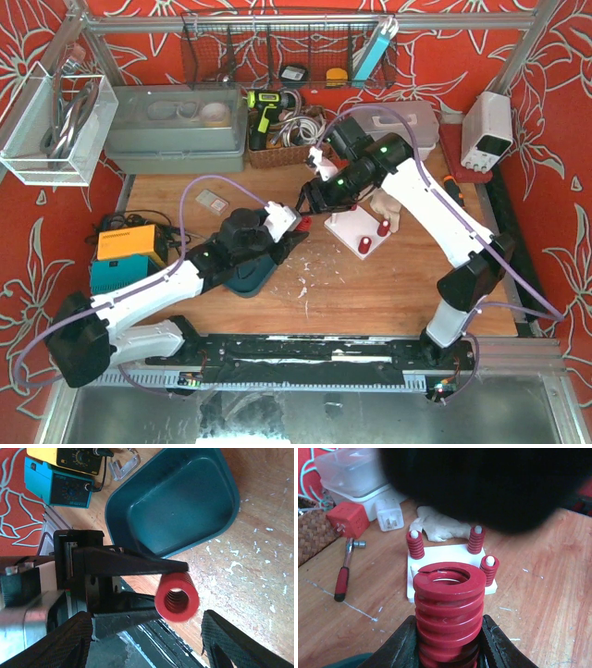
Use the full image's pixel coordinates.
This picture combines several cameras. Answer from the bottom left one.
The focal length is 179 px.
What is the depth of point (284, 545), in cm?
25.8
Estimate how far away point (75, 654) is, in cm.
8.1
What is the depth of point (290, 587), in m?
0.260
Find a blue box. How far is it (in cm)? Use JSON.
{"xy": [55, 487], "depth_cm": 41.4}
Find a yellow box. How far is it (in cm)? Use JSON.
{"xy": [64, 459], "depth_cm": 38.5}
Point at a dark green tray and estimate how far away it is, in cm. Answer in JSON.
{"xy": [229, 503], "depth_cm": 29.3}
